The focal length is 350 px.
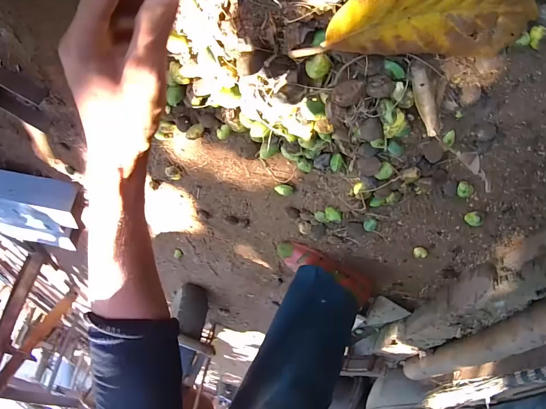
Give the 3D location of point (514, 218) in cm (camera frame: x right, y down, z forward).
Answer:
(40.2, 2.6, 48.3)

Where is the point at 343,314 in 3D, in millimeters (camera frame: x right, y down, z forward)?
(140, 226, 676)

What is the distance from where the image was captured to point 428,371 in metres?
0.846

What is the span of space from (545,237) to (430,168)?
0.242m

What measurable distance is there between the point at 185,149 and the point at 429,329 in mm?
695

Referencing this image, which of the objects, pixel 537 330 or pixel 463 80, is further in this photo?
pixel 537 330

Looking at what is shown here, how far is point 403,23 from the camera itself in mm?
241

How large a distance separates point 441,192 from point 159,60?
46.3cm

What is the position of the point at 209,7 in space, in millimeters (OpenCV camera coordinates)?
(-64, -183, 285)

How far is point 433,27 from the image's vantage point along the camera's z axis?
0.243 m

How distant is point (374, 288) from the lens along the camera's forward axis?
0.822 meters

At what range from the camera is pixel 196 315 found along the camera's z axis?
1.035m

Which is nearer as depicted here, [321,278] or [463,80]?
[463,80]

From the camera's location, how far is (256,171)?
1.997 ft

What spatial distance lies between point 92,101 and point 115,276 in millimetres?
122

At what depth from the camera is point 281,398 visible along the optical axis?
45.0 centimetres

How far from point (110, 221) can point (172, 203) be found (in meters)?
0.577

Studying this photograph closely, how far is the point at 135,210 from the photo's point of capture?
0.233 metres

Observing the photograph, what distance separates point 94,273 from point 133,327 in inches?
1.99

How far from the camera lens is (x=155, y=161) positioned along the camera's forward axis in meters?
0.671
